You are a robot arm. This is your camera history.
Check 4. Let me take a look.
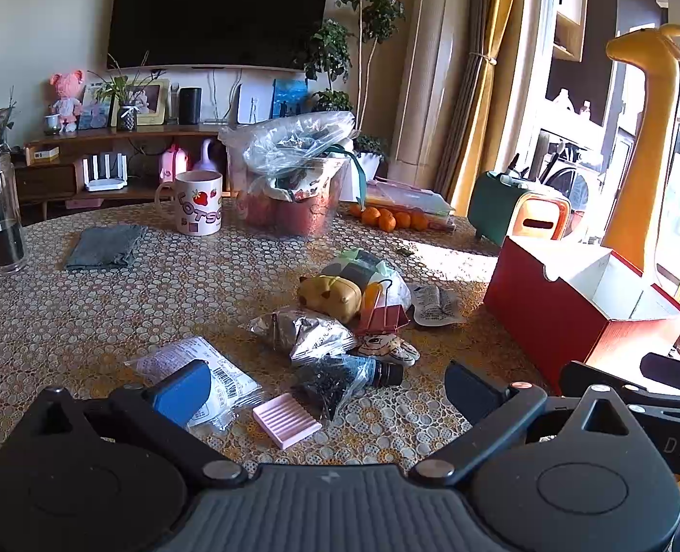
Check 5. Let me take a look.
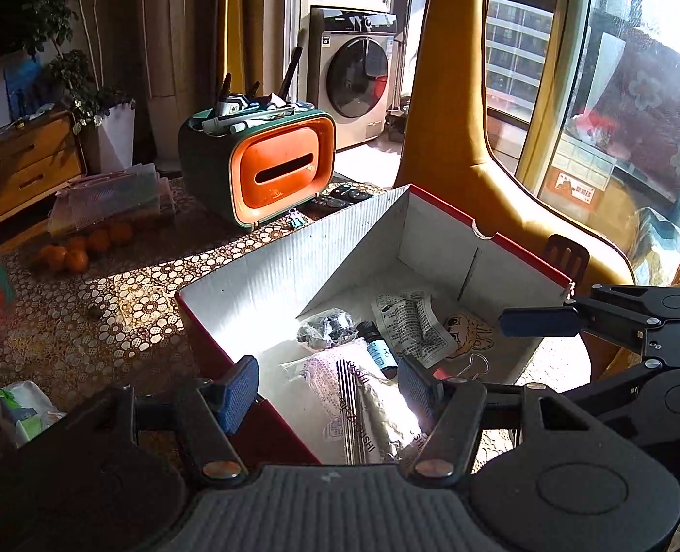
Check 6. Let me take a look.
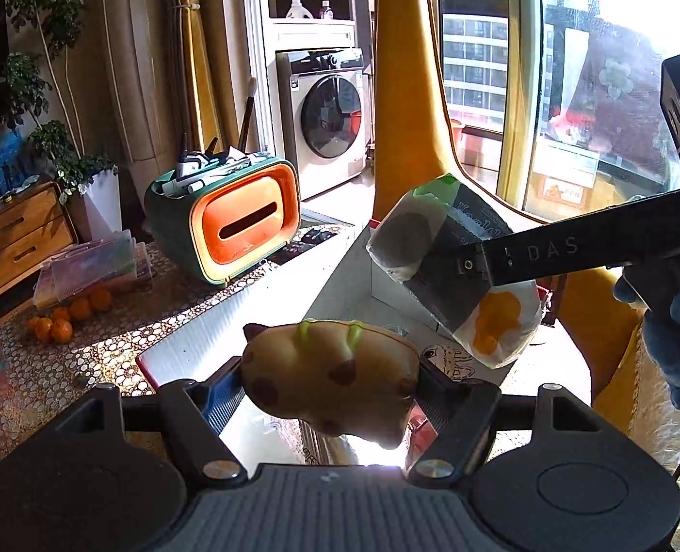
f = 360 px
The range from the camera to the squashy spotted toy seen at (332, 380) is 12 cm.
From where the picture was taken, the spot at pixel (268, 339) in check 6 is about 13 cm away.
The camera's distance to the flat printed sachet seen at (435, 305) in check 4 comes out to 46 cm.
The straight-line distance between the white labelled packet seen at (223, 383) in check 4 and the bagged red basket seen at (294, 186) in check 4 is 39 cm.
